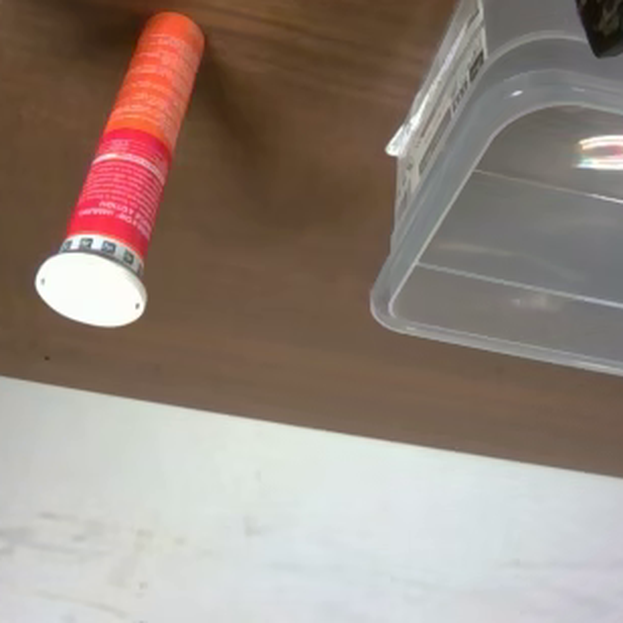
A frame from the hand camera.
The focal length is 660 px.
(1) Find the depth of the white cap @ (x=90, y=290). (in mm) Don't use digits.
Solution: Two hundred eight millimetres.
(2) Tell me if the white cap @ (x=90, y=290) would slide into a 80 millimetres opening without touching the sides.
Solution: Yep.
